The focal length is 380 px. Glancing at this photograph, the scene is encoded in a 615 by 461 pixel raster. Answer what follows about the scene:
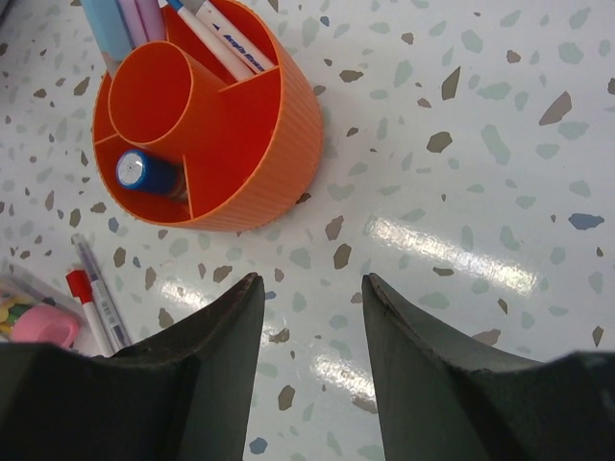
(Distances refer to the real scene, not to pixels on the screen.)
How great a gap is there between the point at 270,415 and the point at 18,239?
32.7 centimetres

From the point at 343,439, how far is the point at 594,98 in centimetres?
29.9

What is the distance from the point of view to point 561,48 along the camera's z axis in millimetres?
263

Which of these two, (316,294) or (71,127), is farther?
(71,127)

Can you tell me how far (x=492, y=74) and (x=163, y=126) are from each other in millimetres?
237

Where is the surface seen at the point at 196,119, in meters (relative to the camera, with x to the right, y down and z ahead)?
(-0.067, -0.066, 0.213)

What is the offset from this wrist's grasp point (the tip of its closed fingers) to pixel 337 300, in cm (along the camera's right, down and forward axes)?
(1.9, 3.1, 14.2)

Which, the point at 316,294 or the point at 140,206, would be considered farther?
the point at 316,294

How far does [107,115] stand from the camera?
268mm

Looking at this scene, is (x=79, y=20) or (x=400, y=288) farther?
(x=79, y=20)

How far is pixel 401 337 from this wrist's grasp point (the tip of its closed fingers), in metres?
0.068

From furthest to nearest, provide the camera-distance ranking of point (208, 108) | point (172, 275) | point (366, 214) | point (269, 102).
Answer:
point (172, 275)
point (366, 214)
point (269, 102)
point (208, 108)

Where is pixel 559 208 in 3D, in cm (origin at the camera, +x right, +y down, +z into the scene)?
(16.6, -1.9, 25.4)

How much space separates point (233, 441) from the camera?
98 millimetres

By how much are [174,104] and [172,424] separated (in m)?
0.239

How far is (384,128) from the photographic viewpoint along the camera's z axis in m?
0.294

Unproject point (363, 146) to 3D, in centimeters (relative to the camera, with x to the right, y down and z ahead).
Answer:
(3.8, -7.1, 29.8)

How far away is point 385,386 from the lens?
0.103m

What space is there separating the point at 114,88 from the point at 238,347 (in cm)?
19.9

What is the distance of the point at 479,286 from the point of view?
26.3cm

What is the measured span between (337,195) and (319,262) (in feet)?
0.181

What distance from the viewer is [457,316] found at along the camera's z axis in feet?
0.872

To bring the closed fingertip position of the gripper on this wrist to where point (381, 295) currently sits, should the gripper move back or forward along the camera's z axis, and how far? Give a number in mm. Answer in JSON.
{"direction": "back", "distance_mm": 32}

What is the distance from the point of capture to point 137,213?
244 mm

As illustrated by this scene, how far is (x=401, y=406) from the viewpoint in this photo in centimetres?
8.5

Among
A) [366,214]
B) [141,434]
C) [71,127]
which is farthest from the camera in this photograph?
[71,127]

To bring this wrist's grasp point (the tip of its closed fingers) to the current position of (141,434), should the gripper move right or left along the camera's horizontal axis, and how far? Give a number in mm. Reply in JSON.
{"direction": "left", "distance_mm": 24}
